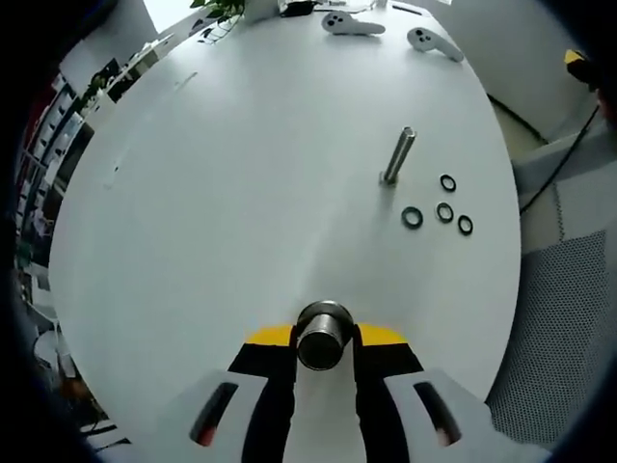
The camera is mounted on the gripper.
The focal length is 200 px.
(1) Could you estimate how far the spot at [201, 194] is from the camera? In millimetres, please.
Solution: 172 millimetres
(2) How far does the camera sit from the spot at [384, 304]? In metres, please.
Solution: 0.139 metres
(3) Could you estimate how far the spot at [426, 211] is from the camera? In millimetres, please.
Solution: 157 millimetres
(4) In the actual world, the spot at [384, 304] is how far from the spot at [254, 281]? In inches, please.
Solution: 3.9 inches
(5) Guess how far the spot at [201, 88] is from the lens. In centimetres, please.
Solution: 23.9 centimetres
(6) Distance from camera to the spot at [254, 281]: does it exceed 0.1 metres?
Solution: yes
